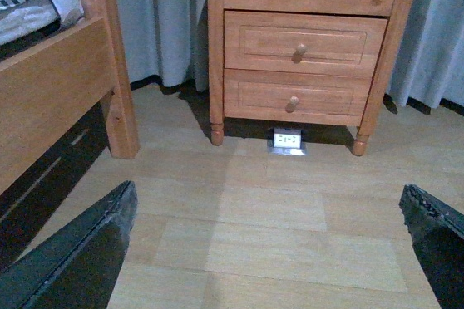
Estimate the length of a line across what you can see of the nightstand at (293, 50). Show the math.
True size ≈ 44.9 cm
Endpoints: (208, 45), (394, 58)
Size in the image = √((394 - 208)² + (58 - 45)²) = 186 px
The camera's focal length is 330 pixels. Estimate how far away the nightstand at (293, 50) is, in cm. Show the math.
Depth = focal length × true size / size in the image = 330 × 44.9 / 186 = 79.7 cm
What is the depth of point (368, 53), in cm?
79.7
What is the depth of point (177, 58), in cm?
114.2
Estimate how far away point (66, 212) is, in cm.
76.0
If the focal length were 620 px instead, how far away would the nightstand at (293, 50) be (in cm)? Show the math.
Depth = focal length × true size / size in the image = 620 × 44.9 / 186 = 149.7 cm
